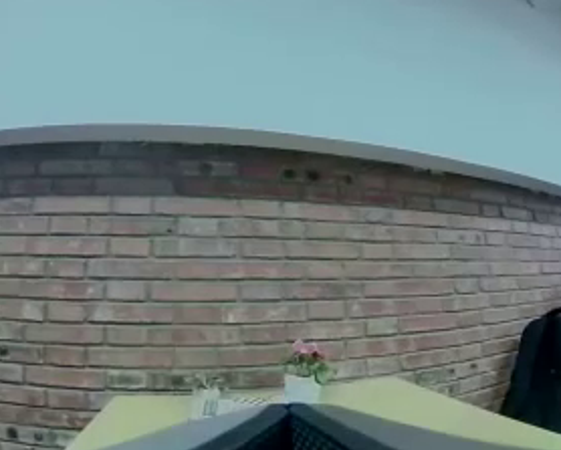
1. In this image, which is closer: the point at [428, 352] or the point at [499, 251]?
point at [428, 352]
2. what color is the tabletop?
pale yellow
3. how far apart the point at [392, 208] and the red brick wall at [231, 275]
[centimetres] Leave out the unit.
56.0
4. Is the point at [85, 5] nearer than 130 centimeters to the camera or not?
yes
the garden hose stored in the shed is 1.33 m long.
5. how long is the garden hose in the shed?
the garden hose is 1.33 m long.
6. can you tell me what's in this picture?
a table with a potted plant and a few small white items on it, in front of a brick wall, with something dark off to the right.
7. What's the distance from my viewpoint to the red brick wall at [231, 275] (centimetres)? Leave out the unit.
80.7
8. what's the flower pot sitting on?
a table by a wall
